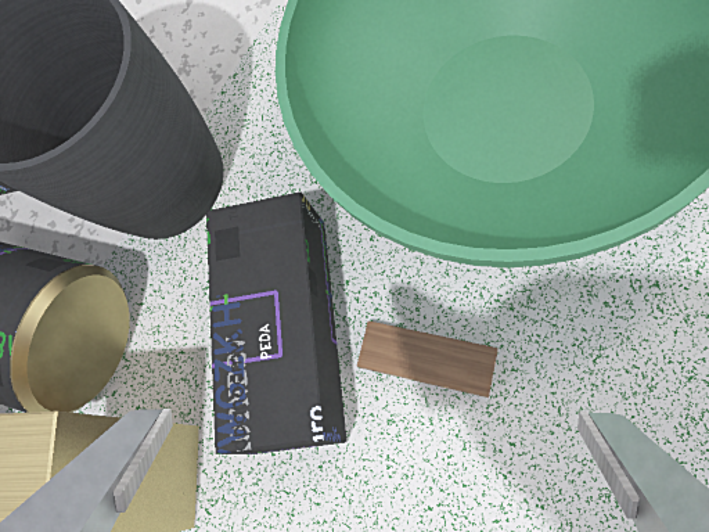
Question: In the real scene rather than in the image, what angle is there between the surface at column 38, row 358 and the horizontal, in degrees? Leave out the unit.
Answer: 90

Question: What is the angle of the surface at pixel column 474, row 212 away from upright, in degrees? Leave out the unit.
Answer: 56

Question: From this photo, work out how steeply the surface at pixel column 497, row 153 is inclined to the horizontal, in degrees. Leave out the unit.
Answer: 0

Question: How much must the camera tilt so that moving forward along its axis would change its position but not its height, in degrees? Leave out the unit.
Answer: 69

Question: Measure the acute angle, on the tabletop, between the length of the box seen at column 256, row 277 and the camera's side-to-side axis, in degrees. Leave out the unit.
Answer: 84

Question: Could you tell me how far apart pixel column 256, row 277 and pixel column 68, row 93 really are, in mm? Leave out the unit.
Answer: 145

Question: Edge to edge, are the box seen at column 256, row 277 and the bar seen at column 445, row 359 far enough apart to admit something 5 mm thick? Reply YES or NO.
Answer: YES

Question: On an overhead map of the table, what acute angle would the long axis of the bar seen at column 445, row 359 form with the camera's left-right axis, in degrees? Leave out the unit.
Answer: 14

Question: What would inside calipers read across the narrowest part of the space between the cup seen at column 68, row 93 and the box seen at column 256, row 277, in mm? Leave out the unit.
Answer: 19

